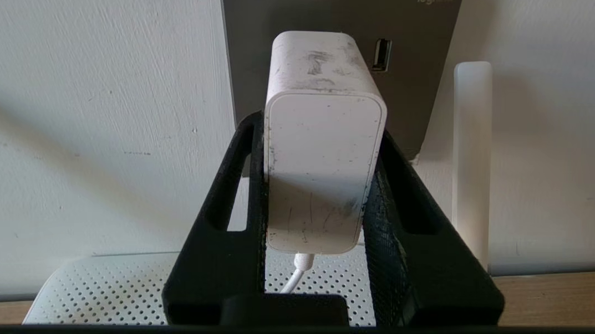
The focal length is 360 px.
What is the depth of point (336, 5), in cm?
13.3
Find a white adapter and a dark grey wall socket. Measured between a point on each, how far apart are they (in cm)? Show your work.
White adapter: at (326, 108), depth ≈ 8.9 cm
Dark grey wall socket: at (395, 13), depth ≈ 13.5 cm
Gap across the image ≈ 5.2 cm
Depth gap = 13.5 - 8.9 = 4.6 cm
Distance = sqrt(gap across the image^2 + depth gap^2) = sqrt(5.2^2 + 4.6^2) = 6.9 cm
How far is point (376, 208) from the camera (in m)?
0.093
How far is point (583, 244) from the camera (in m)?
0.241
